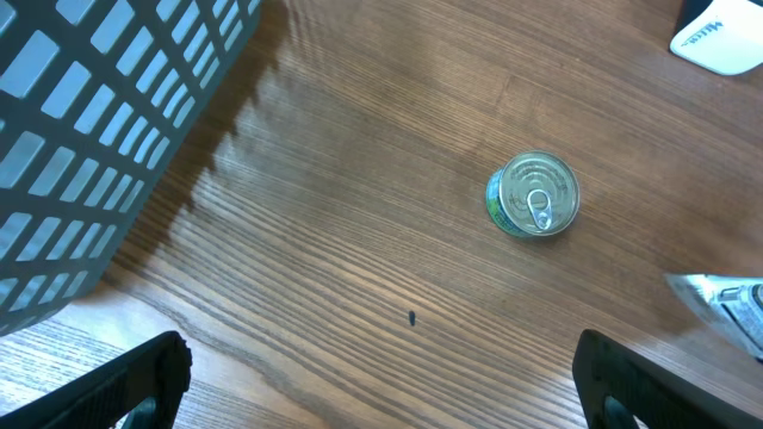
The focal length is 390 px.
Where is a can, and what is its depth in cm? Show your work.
Position in the image: (533, 190)
Opposite edges: (487, 194), (578, 194)
Apparent span = 578 - 487 = 91 px
Physical span ≈ 7.9 cm
Depth = focal length * physical span / apparent span = 390 * 7.9 / 91 = 33.9 cm
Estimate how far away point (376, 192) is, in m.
0.351
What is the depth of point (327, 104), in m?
0.357
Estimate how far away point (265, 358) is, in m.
0.321
